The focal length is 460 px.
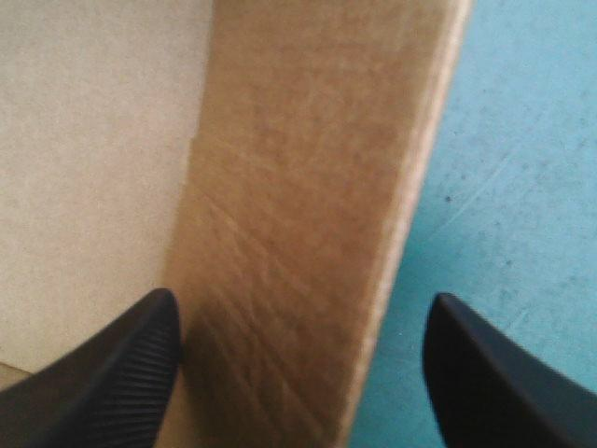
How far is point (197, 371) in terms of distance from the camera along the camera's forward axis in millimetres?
124

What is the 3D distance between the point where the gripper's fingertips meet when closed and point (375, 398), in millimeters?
74

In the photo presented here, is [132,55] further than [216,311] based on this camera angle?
Yes

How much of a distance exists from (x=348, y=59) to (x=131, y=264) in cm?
13.9

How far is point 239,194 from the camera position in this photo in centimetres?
11.4

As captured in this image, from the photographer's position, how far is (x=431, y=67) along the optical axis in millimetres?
61

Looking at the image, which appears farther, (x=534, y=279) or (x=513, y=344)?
(x=534, y=279)

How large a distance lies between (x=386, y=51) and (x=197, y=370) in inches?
3.77

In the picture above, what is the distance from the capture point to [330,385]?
0.072 meters

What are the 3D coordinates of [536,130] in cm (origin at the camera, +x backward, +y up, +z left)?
(-15.9, 2.5, -8.2)

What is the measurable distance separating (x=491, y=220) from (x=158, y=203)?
12.4 centimetres

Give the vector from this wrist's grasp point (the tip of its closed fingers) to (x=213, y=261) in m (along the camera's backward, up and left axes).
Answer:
(-0.003, 0.016, 0.024)

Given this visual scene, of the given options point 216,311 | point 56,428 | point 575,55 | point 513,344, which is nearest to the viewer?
point 56,428

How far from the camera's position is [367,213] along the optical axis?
0.224 ft

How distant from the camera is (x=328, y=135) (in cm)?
8.0

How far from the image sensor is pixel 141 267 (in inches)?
7.23

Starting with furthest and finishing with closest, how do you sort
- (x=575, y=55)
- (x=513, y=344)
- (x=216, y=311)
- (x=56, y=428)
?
(x=575, y=55) > (x=216, y=311) > (x=513, y=344) > (x=56, y=428)

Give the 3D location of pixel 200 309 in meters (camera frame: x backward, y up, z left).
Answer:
(-0.129, -0.030, 0.027)

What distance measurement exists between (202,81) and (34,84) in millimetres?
69

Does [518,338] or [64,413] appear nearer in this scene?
[64,413]

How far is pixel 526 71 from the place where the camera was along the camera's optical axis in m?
0.158

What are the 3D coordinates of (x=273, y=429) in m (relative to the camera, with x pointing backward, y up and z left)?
(-0.085, -0.042, 0.004)

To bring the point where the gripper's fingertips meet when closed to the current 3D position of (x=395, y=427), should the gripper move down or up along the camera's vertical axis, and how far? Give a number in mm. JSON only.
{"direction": "down", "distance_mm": 53}

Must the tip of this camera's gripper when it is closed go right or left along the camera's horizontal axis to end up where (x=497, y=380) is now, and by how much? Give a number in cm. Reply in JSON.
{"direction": "right", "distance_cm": 3.4}

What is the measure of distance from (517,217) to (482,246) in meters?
0.016

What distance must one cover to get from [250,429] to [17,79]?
0.540 ft

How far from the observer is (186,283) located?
146 mm
